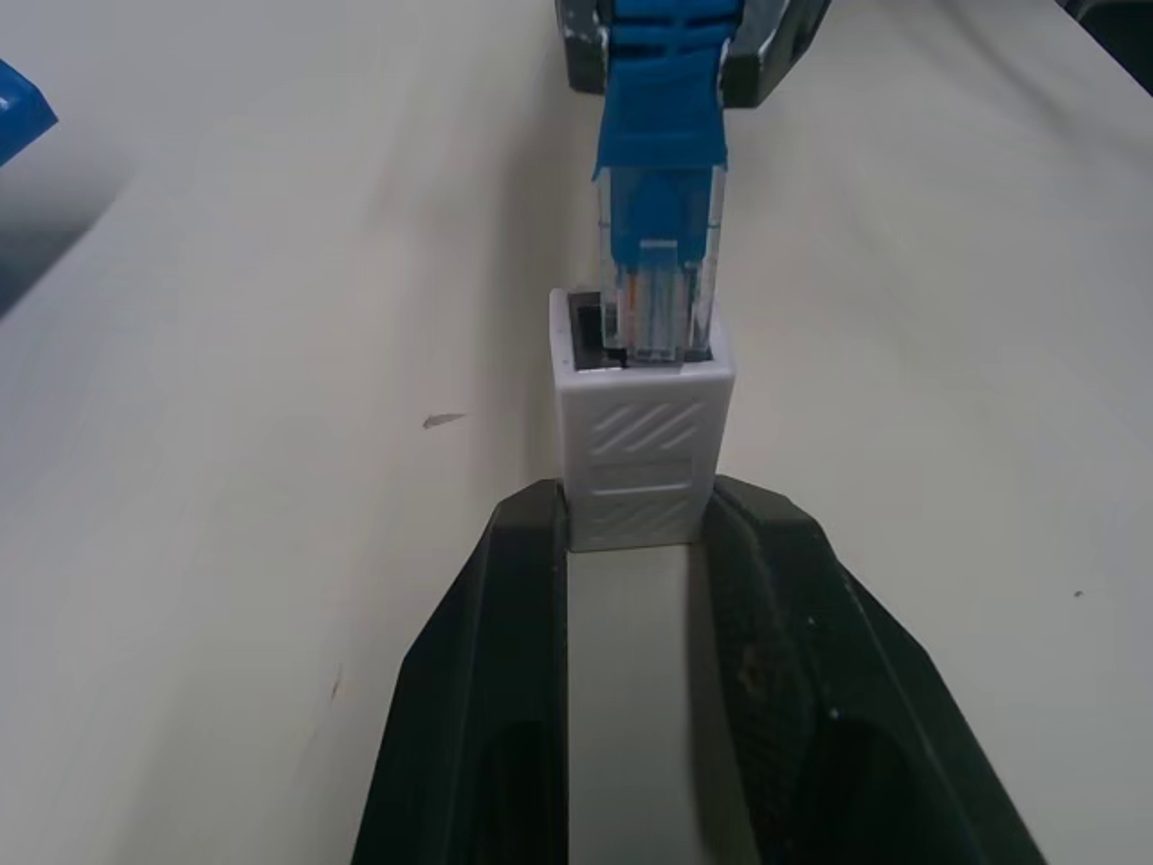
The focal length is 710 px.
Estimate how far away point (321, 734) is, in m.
0.089
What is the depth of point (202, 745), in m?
0.088
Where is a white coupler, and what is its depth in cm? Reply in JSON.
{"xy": [640, 433], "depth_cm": 8.4}
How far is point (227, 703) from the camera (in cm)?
9.1
